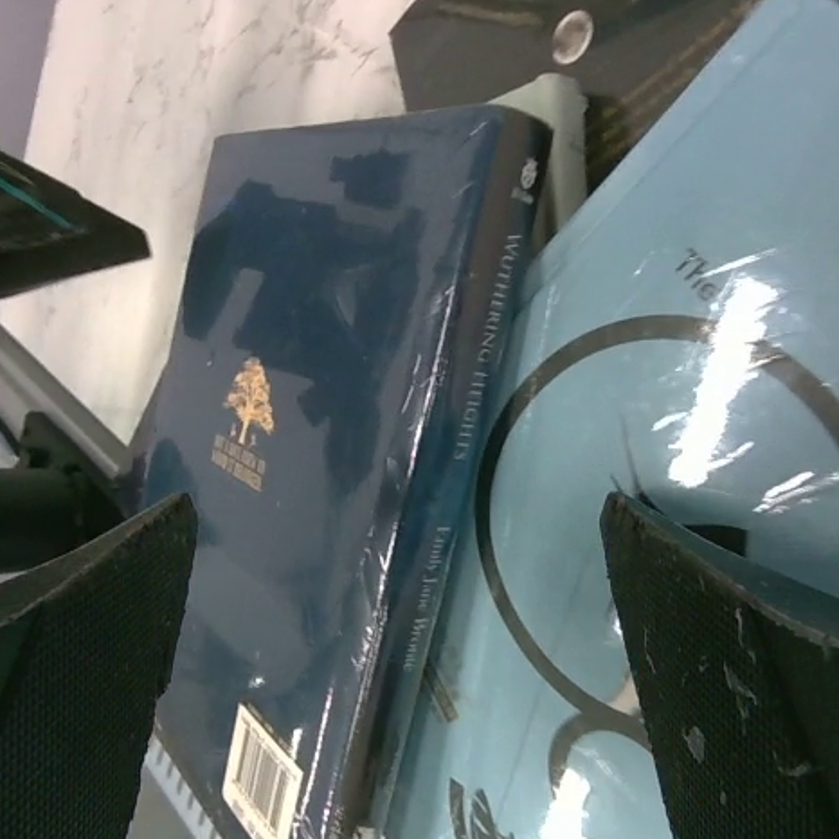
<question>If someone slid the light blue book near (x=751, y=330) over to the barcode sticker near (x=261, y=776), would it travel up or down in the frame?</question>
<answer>down</answer>
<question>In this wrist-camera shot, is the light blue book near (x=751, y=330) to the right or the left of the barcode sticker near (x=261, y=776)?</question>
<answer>right</answer>
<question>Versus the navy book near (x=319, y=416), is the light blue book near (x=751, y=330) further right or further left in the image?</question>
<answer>right</answer>
